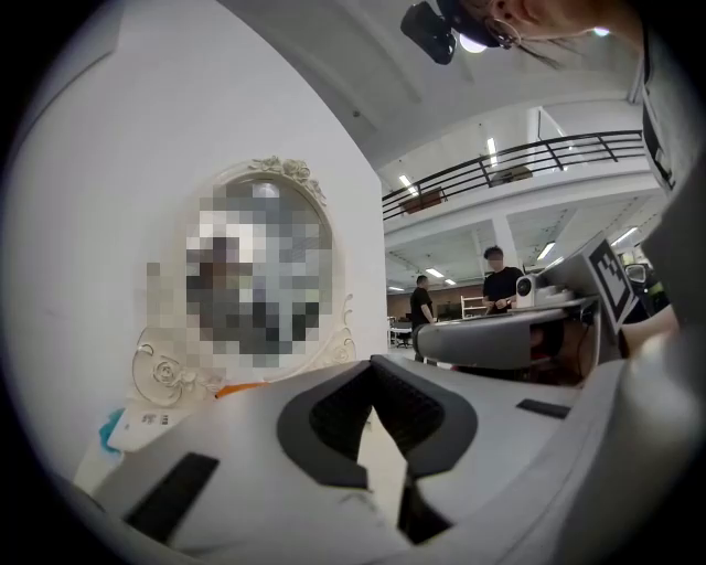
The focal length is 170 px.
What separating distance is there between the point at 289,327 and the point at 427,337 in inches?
18.35

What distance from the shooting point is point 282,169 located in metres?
0.454

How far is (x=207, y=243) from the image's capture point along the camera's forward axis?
328 millimetres

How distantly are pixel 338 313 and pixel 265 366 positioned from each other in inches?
11.56

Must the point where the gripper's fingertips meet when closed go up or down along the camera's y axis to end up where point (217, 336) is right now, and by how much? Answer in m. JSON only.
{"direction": "down", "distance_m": 0.085}

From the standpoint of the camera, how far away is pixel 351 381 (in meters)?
0.080

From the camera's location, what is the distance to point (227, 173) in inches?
12.83

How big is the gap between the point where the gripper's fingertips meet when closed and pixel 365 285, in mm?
635

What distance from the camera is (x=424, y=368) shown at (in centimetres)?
8.5

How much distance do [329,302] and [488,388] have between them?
1.781 ft

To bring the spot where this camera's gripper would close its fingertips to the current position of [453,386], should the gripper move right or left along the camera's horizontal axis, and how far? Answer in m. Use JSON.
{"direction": "right", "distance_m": 0.035}

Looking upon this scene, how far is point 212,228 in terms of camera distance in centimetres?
33.7

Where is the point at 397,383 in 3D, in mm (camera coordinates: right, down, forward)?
(19, 54, 77)

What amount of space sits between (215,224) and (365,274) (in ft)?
1.933

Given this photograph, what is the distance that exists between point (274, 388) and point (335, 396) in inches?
1.17

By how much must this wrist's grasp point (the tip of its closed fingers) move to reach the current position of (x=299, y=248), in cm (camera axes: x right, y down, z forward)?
(-22.0, -15.9, 44.2)

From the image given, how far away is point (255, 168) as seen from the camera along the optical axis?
0.388 metres

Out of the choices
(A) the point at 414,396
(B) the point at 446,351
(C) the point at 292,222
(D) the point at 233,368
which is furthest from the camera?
(C) the point at 292,222

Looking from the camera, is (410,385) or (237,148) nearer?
(410,385)

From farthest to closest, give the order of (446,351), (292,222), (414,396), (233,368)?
(292,222), (233,368), (446,351), (414,396)

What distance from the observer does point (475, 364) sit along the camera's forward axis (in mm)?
81

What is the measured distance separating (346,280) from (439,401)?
60.0cm

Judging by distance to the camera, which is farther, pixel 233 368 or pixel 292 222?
pixel 292 222

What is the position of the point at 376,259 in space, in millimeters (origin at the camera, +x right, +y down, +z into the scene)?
(84, -101, 853)

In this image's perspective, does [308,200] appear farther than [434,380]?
Yes

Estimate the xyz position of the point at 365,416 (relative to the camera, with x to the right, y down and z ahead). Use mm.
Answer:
(3, 90, 90)

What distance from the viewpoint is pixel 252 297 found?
41.2 centimetres
